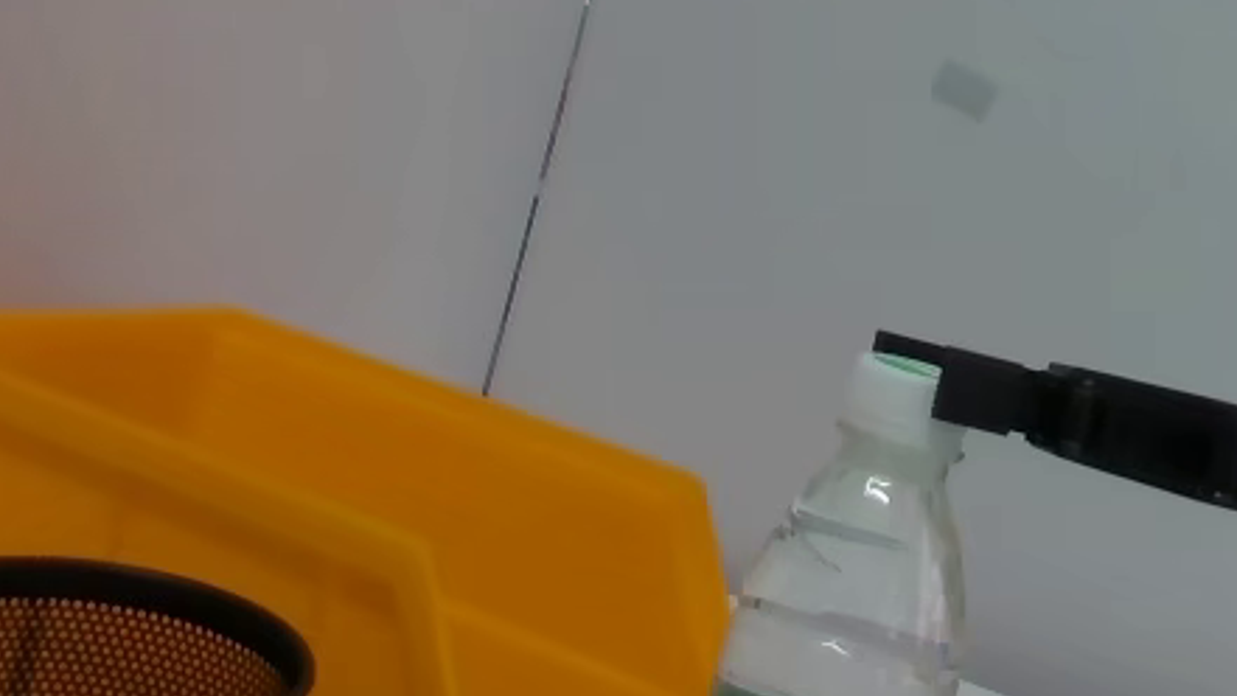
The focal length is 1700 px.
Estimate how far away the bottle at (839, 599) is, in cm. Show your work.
True span: about 5.5 cm
Endpoints: (746, 576), (961, 631)
Span in pixels = sqrt((961 - 746)^2 + (631 - 576)^2) = 222 px
Depth = focal length * true span / span in pixels = 1700 * 5.5 / 222 = 42.1 cm
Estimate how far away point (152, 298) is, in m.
0.592
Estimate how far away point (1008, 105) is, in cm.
81.6
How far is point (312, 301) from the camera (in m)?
0.693
